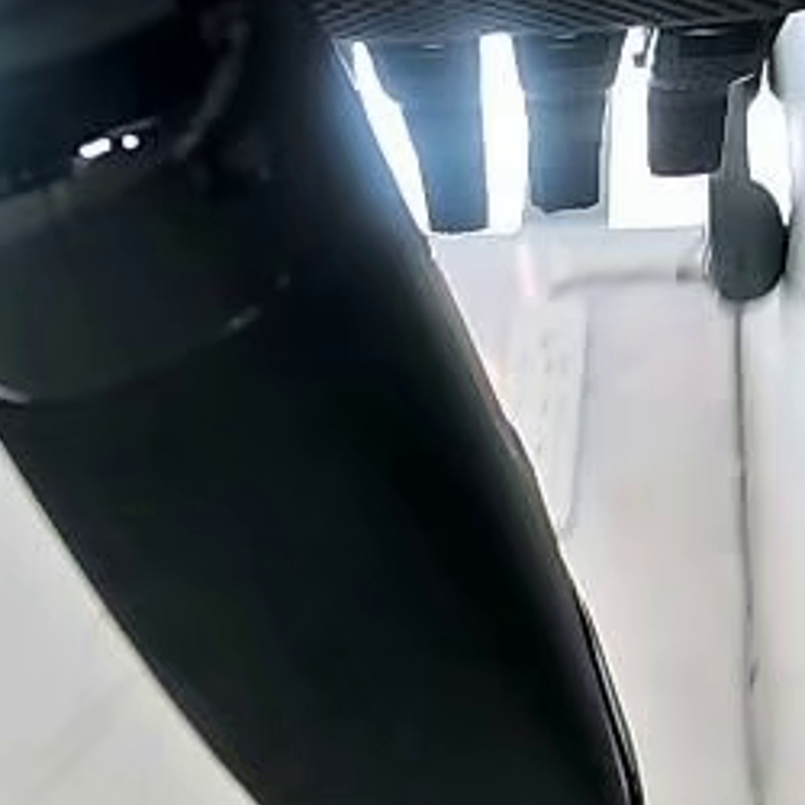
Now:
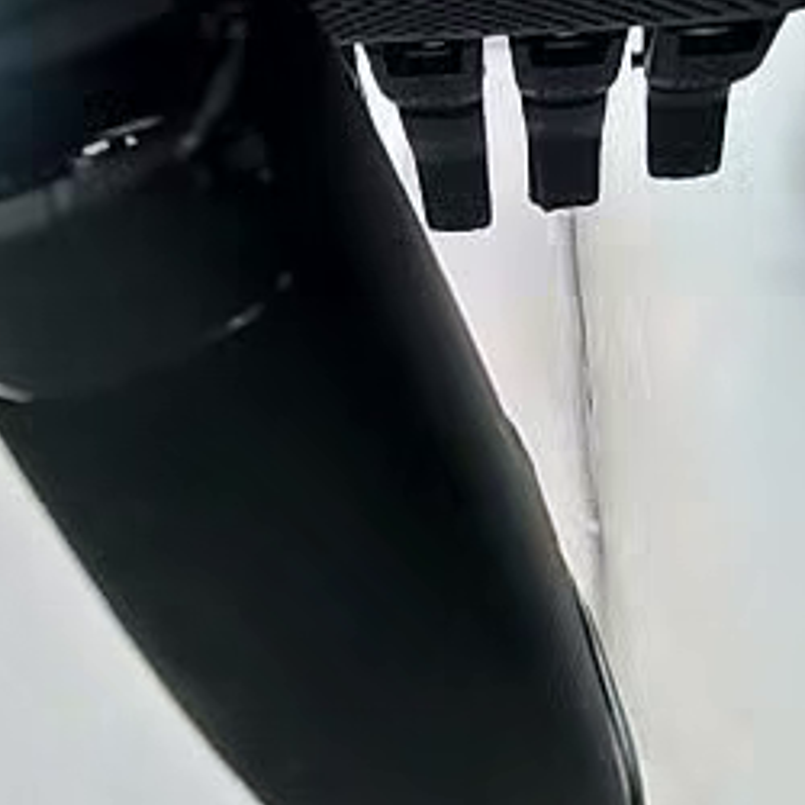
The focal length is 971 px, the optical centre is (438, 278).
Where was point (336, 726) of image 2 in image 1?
on the gripper
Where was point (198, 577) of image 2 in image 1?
on the gripper
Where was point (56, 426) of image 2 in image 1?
on the gripper
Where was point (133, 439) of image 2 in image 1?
on the gripper
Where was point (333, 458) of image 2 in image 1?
on the gripper
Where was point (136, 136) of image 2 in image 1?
on the gripper
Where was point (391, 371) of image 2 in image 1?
on the gripper
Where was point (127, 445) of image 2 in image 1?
on the gripper
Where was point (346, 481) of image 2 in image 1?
on the gripper
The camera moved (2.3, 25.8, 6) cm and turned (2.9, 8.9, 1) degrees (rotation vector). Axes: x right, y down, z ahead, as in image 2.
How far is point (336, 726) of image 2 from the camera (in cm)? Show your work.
Same point in image 1: it moves with the camera, so can't triangulate
Depth ≈ 7.3 cm
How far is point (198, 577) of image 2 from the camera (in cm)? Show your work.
Same point in image 1: it moves with the camera, so can't triangulate
Depth ≈ 6.6 cm
